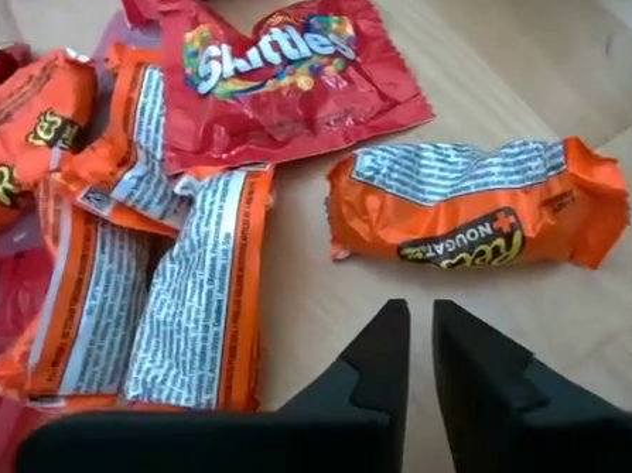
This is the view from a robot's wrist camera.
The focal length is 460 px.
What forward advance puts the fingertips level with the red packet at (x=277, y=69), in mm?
54 millimeters.

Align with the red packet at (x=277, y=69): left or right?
Left.

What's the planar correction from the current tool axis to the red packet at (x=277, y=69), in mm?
Left by 41 millimeters and up by 53 millimeters.

